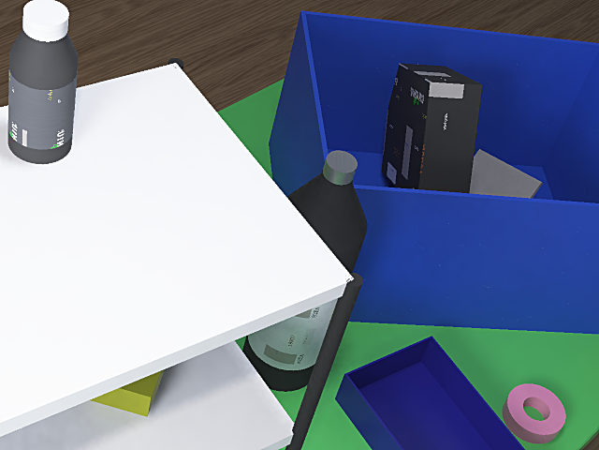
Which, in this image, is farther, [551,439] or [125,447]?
[551,439]

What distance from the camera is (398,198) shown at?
46.49 inches

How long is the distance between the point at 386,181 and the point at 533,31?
156.6cm

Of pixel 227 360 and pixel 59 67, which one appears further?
pixel 227 360

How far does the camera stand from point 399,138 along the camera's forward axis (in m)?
1.41

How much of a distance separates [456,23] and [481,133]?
1.41 m

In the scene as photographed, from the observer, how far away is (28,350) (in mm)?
713

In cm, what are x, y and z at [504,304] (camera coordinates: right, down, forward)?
(24.4, 9.4, 133.2)

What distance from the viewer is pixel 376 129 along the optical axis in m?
1.51

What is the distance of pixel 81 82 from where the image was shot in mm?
2434

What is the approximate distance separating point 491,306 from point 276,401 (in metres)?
0.45

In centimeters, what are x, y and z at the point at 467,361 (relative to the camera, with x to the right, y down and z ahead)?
(19.8, 16.1, 132.3)

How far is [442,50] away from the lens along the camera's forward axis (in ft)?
4.66

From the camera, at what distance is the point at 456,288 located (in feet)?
4.27

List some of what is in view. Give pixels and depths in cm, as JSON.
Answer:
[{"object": "box", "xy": [431, 128], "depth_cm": 128.3}]

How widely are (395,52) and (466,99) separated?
0.17 metres

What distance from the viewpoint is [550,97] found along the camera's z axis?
1497 millimetres
